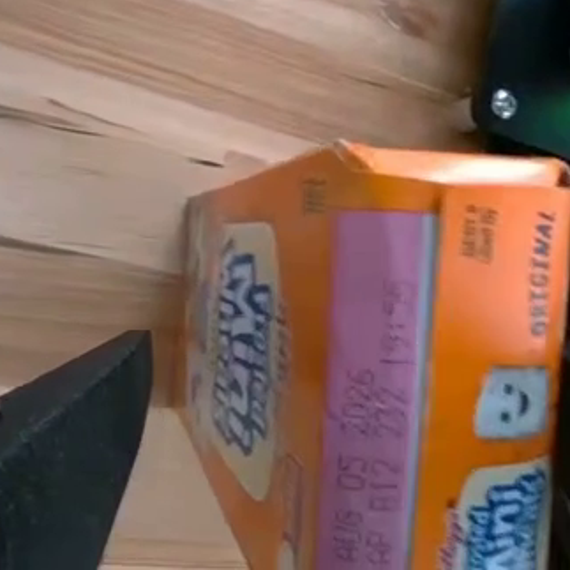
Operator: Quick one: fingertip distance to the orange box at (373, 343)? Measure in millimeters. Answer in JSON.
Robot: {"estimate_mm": 35}
